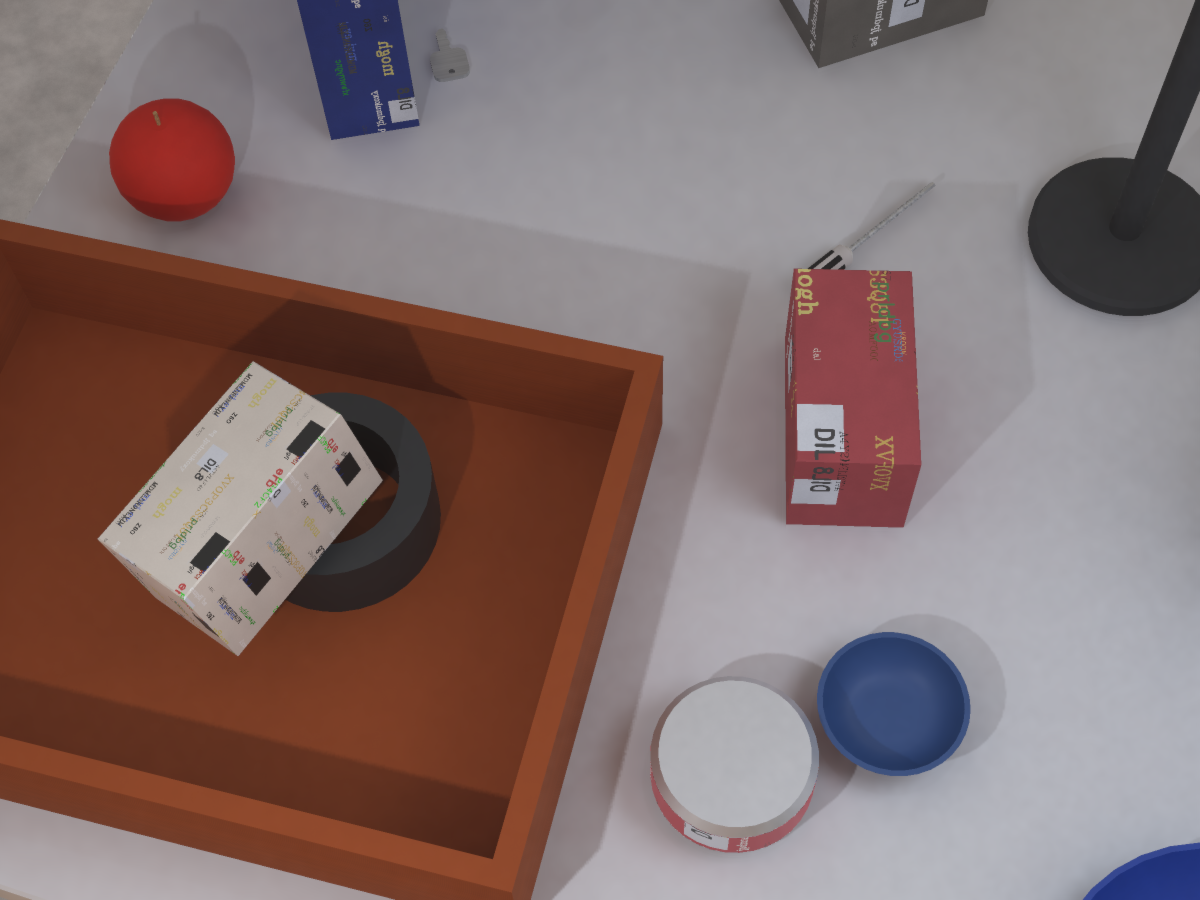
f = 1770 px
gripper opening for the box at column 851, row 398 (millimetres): 72
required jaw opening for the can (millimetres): 84
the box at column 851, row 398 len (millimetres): 141
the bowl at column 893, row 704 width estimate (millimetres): 78
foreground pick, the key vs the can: can
